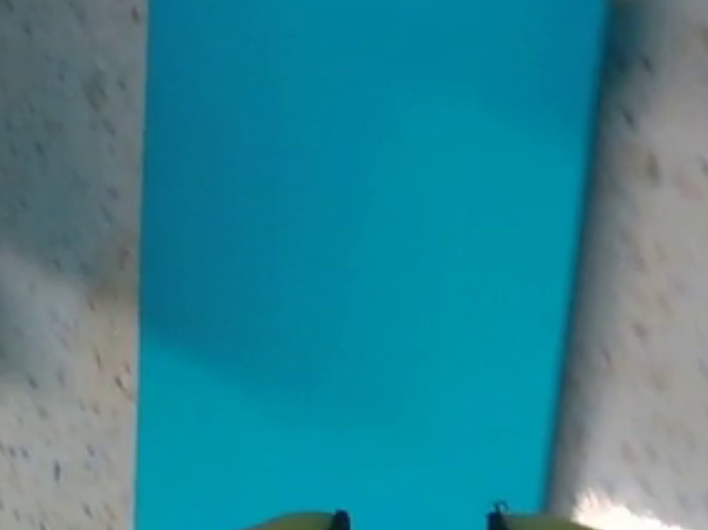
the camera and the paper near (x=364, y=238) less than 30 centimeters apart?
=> Yep
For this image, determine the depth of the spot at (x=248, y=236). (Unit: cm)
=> 18.8 centimeters
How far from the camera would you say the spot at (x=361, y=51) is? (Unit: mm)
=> 164 millimeters
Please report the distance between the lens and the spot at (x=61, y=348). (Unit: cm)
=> 23.5 centimeters
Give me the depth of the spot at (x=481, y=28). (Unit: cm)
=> 15.0 centimeters
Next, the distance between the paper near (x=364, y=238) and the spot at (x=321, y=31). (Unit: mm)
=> 37 millimeters
